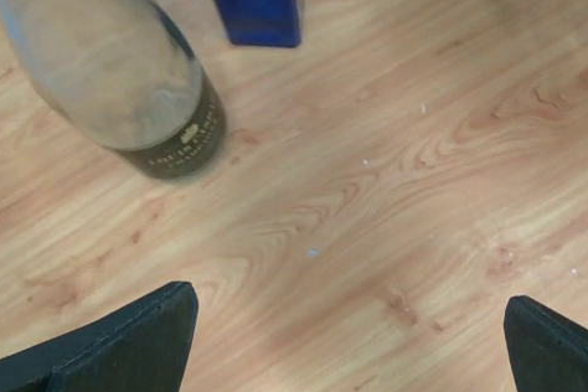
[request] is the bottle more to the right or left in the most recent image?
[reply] left
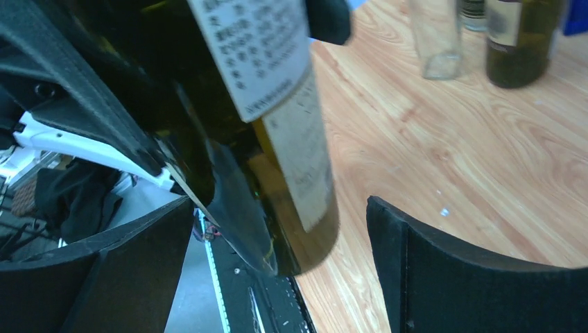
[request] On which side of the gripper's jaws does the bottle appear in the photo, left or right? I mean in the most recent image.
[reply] right
